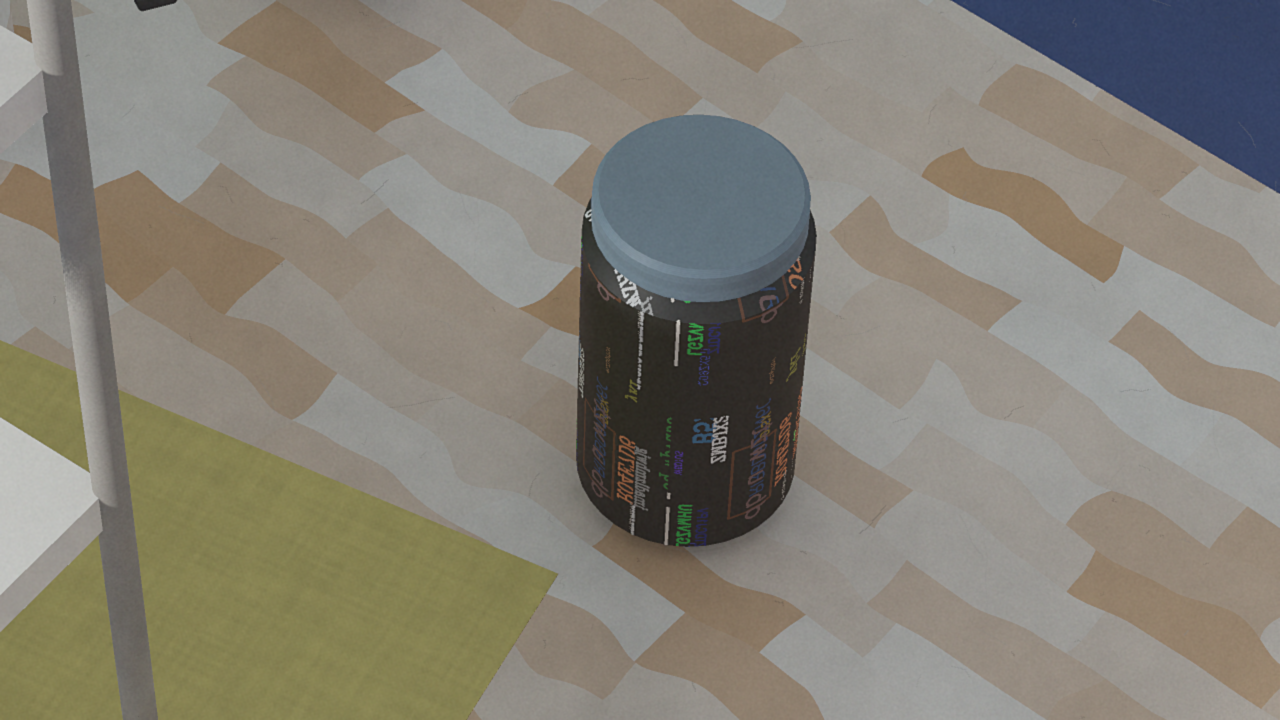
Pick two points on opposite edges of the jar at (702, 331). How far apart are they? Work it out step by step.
True span ≈ 7.2 cm
Edge pixels: (579, 321), (806, 340)
Span in pixels = sqrt((806 - 579)^2 + (340 - 321)^2) = 228 px
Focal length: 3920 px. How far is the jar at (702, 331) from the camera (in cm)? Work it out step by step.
Depth = focal length * true span / span in pixels = 3920 * 7.2 / 228 = 123.8 cm
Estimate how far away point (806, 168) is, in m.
1.405
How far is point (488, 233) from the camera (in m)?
1.381
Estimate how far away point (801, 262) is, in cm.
121.4
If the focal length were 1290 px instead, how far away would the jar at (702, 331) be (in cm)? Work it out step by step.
Depth = focal length * true span / span in pixels = 1290 * 7.2 / 228 = 40.7 cm
